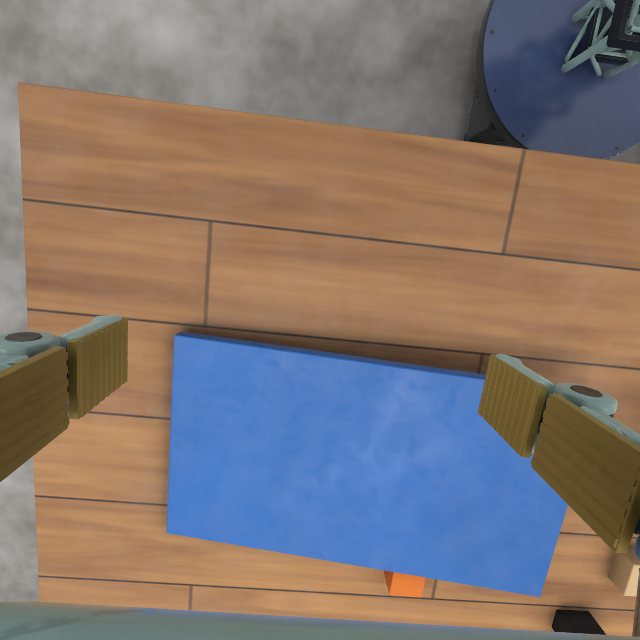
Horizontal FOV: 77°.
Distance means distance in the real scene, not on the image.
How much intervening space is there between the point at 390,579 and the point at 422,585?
0.040m

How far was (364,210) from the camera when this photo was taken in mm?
444

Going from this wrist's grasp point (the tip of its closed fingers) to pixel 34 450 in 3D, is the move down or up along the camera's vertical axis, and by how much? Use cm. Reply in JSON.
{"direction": "down", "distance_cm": 1.9}

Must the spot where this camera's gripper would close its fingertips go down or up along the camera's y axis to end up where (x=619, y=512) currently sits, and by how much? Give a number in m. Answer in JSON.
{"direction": "down", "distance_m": 0.033}

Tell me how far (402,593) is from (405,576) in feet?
0.084

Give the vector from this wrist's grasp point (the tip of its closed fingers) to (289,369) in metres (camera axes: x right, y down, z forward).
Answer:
(-0.029, 0.031, 0.240)

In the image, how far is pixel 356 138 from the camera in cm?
42.8

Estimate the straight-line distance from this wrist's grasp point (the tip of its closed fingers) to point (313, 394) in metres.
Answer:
0.251

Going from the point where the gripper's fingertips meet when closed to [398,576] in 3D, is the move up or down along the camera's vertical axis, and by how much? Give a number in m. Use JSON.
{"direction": "down", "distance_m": 0.296}

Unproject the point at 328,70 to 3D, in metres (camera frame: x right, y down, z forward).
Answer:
(0.024, -0.697, 1.116)

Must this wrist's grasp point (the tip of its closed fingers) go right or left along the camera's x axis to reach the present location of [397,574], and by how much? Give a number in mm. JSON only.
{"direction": "right", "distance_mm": 101}

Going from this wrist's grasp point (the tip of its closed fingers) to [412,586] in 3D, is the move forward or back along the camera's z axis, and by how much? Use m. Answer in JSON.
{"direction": "forward", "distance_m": 0.303}

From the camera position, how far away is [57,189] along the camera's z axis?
1.399ft

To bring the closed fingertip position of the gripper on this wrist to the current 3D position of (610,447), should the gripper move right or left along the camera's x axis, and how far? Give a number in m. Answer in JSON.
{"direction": "right", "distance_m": 0.093}

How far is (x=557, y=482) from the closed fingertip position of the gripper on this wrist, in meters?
0.111

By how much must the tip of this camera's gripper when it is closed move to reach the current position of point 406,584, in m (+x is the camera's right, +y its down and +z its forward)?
(0.113, 0.308, 0.302)

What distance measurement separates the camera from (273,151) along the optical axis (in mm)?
427

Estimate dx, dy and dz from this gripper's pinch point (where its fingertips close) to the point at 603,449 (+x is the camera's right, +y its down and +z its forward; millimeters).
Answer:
(94, 17, -73)

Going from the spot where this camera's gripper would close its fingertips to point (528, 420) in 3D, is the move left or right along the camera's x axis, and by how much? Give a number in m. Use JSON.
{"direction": "right", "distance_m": 0.090}

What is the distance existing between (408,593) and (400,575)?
3.0cm
